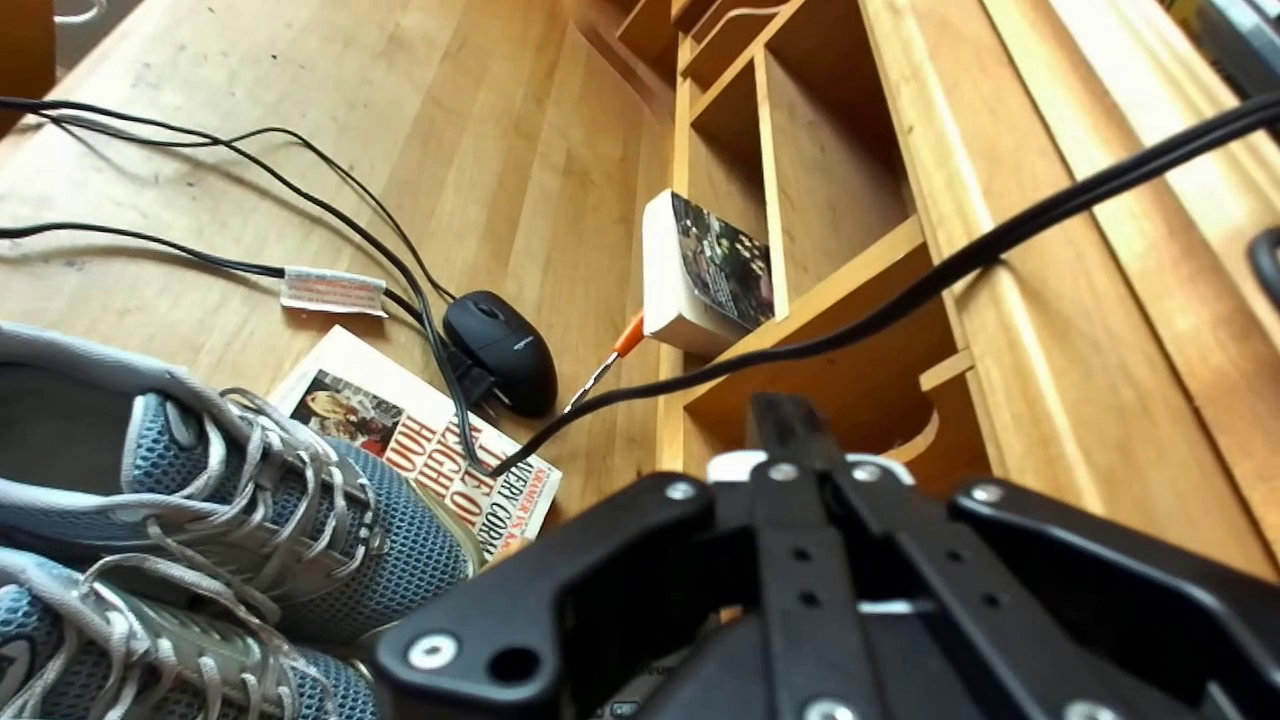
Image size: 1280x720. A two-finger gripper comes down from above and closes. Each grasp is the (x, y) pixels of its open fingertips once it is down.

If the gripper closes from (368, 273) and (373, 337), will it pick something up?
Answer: Yes

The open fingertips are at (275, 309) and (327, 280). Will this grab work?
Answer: No

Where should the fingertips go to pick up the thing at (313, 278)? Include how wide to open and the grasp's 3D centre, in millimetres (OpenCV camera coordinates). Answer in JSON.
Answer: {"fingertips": [[352, 263], [381, 345]], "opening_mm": 66, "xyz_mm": [-190, -40, 502]}

